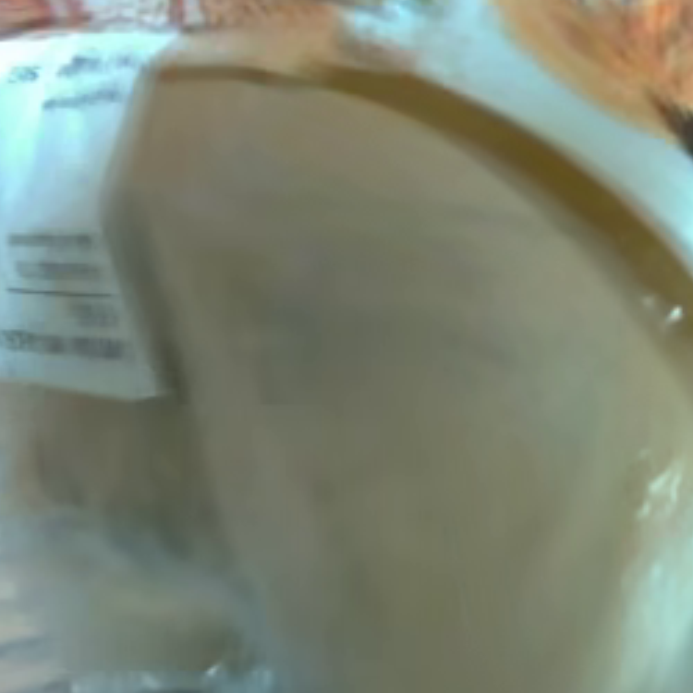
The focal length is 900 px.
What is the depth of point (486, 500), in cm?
16.5
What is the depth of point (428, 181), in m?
0.153
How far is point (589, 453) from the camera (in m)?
0.170
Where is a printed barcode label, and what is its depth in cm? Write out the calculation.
Location: (20, 98)
Edge pixels: (35, 382), (43, 41)
Apparent span = √((43 - 35)² + (382 - 41)²) = 341 px
Real span ≈ 5.3 cm
Depth = focal length · real span / apparent span = 900 · 5.3 / 341 = 14.0 cm
